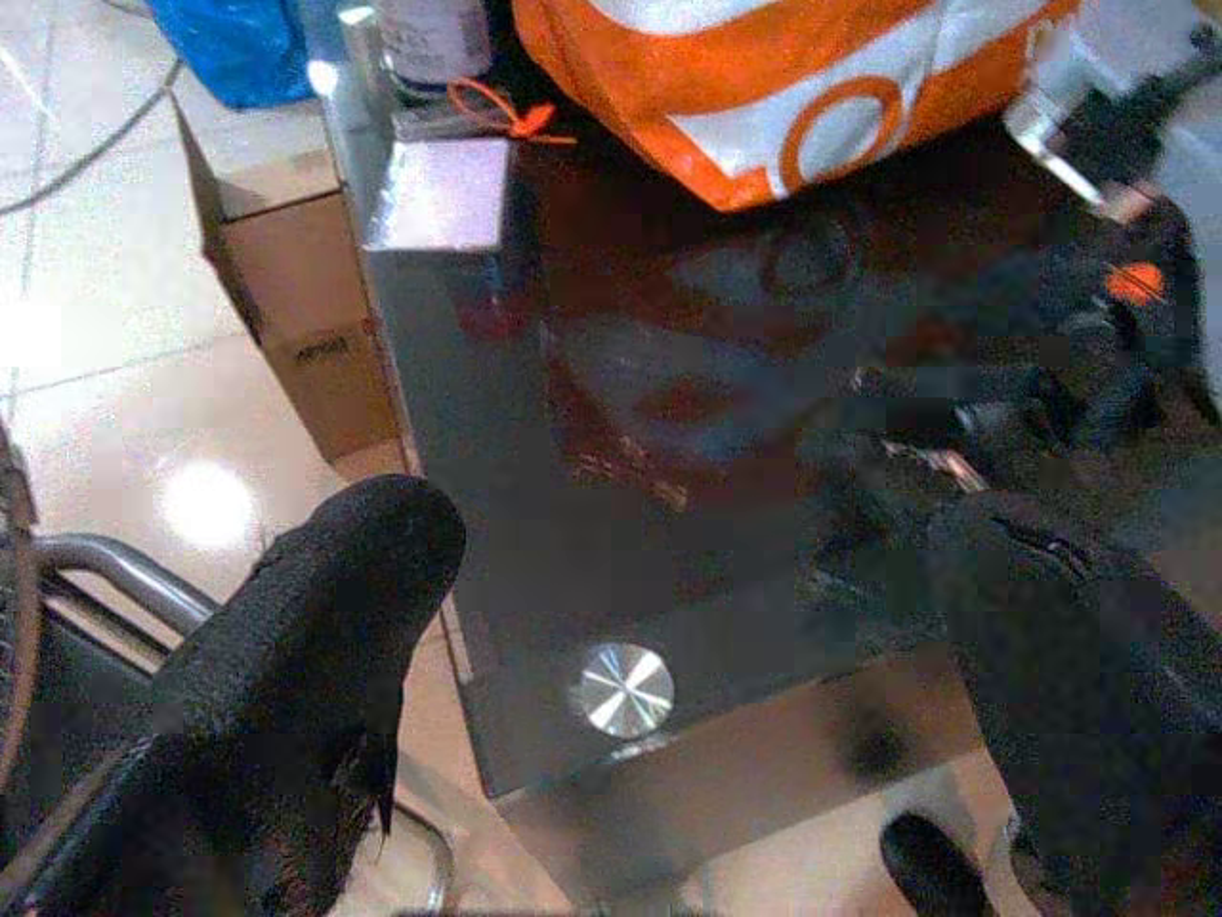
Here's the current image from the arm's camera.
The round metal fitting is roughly 3.1 cm across.
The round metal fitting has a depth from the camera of 24.5 cm.
